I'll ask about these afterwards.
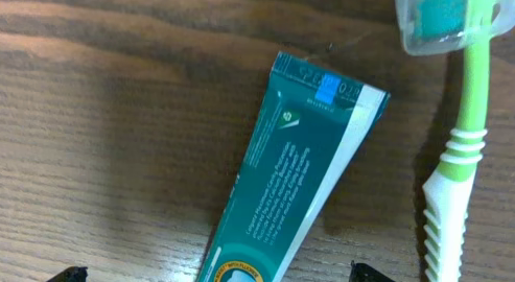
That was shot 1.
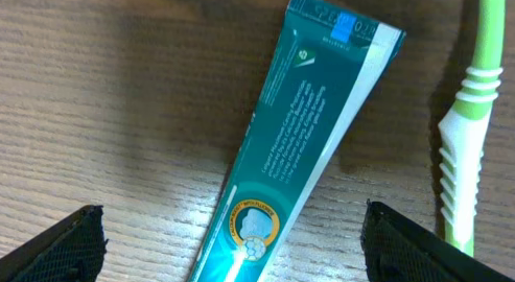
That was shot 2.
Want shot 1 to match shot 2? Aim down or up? Down
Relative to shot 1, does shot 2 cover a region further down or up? Down
